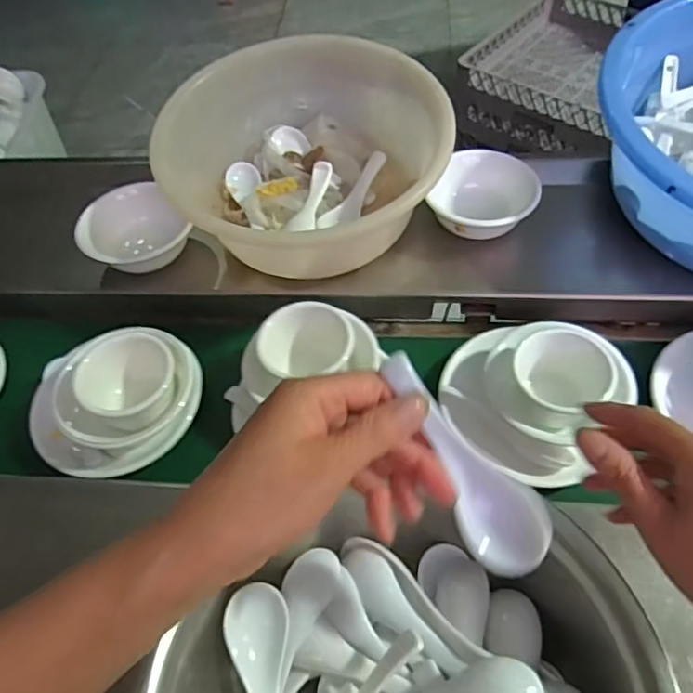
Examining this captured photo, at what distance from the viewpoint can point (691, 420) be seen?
48.4 cm

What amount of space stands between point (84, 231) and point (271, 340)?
0.236m

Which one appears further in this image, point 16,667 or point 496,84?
point 496,84

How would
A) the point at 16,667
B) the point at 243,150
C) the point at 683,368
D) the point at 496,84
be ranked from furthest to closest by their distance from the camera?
the point at 496,84
the point at 243,150
the point at 683,368
the point at 16,667

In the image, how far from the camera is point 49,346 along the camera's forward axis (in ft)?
1.936

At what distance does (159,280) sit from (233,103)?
196mm

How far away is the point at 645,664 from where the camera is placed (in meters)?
0.274

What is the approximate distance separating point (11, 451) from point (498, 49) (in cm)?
153.2

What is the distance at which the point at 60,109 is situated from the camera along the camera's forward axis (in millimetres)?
2370

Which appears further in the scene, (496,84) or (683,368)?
(496,84)

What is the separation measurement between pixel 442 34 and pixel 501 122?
1.265m

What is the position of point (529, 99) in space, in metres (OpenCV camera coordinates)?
(0.438, -0.591, 1.388)

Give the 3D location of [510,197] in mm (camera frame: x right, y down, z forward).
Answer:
(165, -150, 581)

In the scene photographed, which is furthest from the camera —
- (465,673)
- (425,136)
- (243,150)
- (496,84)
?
(496,84)

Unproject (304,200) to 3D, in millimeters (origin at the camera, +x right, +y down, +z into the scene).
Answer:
(-43, -150, 592)

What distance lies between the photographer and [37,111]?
5.725ft

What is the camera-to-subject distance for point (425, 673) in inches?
12.78

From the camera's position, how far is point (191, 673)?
319 mm

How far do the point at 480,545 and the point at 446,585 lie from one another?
4.07 inches

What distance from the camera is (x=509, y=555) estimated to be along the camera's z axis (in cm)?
27.6

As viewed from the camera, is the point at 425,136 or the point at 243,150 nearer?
the point at 425,136

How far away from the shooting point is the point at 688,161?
0.527 m

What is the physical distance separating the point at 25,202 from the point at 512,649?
1.959 ft
